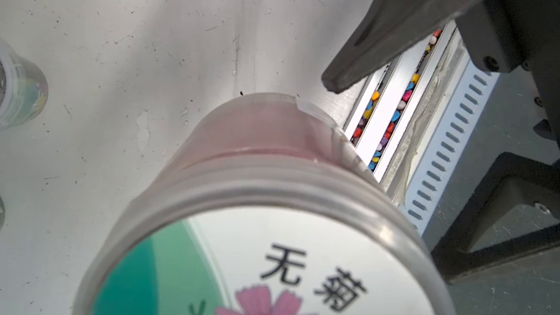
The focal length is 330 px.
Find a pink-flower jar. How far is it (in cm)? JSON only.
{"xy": [264, 313], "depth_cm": 6.1}
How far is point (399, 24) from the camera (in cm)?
10.3
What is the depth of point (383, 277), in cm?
6.1
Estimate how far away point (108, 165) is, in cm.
29.4
